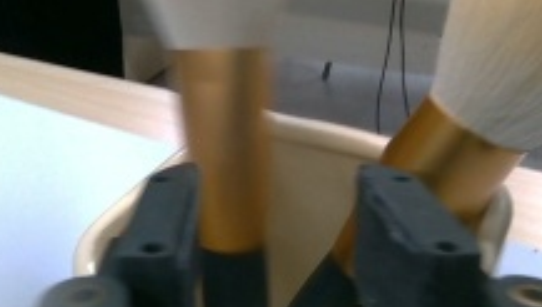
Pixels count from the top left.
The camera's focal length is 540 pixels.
1. Pixel (295, 263) and pixel (26, 38): which of them is farther from the lens? Format: JSON
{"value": "pixel (26, 38)"}
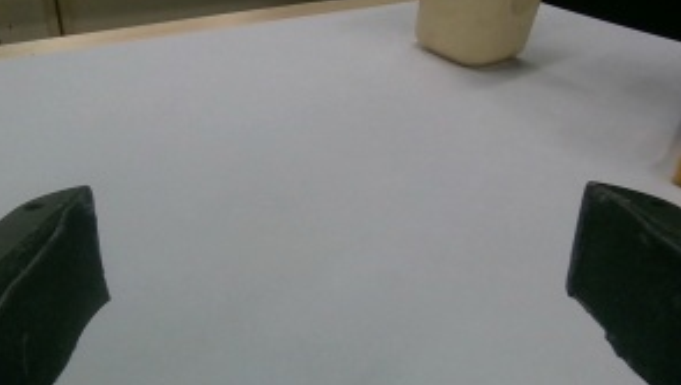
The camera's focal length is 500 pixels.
2. Pixel (17, 163) and pixel (262, 300): which of them is farther from the lens? Format: JSON
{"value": "pixel (17, 163)"}
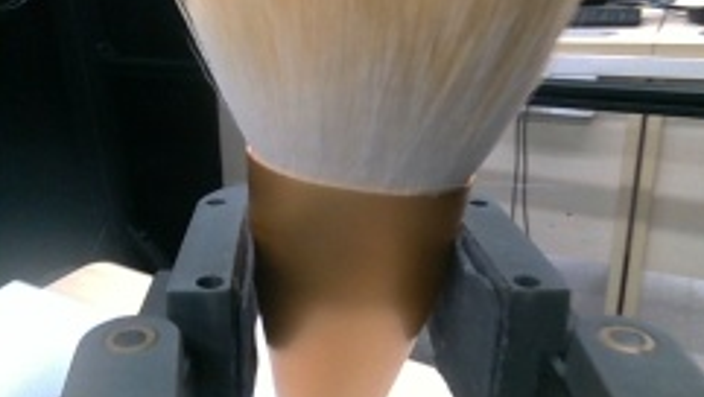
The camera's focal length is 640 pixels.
3. Pixel (59, 179) and pixel (620, 56): which of them is farther from the lens? Format: JSON
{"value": "pixel (59, 179)"}
